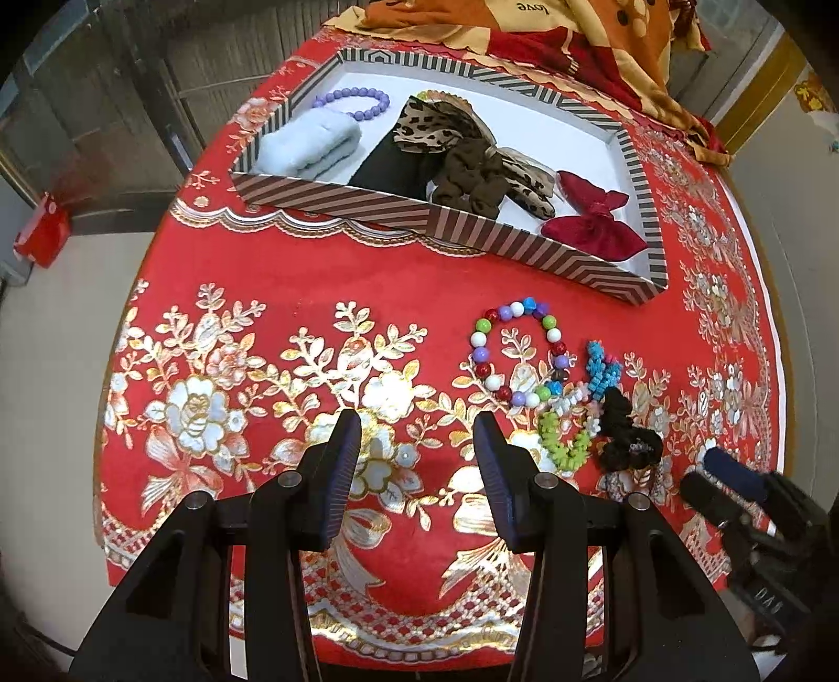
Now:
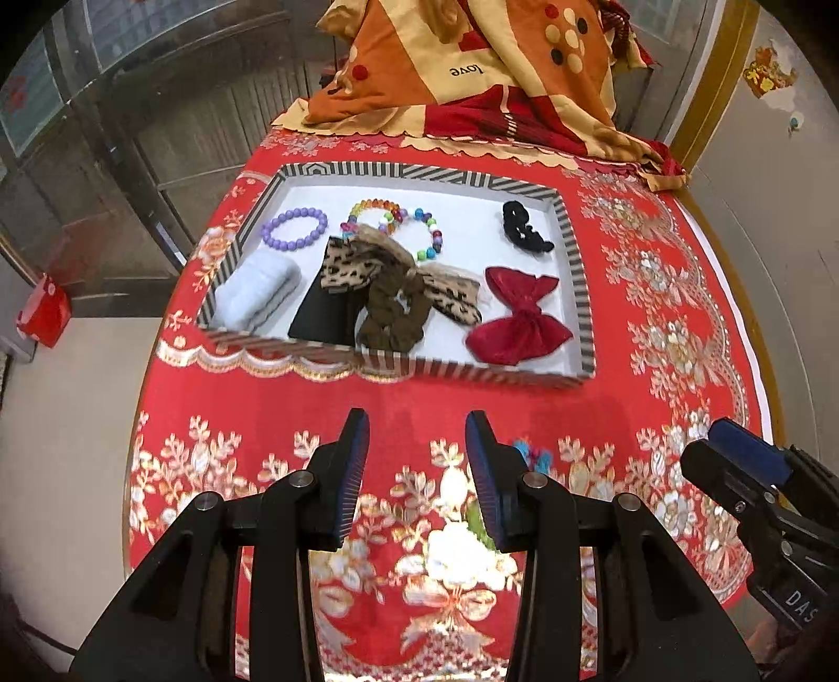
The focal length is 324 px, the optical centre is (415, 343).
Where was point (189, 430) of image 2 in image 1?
[197, 299]
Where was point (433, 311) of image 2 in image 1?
[506, 196]
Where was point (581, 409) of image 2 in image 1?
[643, 328]
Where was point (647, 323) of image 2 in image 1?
[696, 268]
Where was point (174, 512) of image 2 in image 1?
[163, 406]
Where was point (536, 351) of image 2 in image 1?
[610, 253]
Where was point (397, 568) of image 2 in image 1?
[451, 483]
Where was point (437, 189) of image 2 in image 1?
[505, 97]
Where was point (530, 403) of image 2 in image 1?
[599, 308]
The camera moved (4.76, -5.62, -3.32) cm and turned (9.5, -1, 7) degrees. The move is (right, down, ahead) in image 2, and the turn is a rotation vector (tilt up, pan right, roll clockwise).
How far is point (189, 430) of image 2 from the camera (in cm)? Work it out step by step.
Same point in image 1: (197, 299)
Lens distortion: too large to triangulate
Estimated depth ≈ 22.4 cm
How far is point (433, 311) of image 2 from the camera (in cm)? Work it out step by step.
Same point in image 1: (506, 196)
Lens distortion: too large to triangulate
Estimated depth ≈ 28.0 cm
